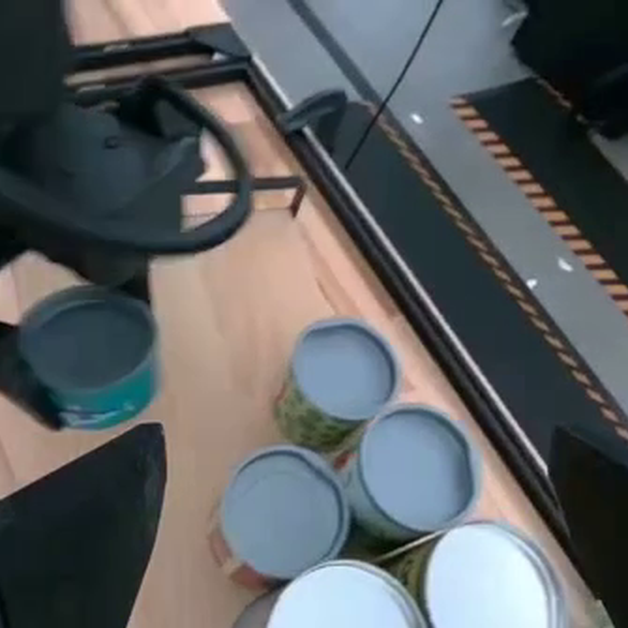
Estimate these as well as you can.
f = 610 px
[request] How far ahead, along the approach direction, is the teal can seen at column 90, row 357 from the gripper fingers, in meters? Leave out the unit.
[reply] 0.163
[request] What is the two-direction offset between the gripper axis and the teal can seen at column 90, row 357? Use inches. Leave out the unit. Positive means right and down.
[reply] [-4.4, 2.0]
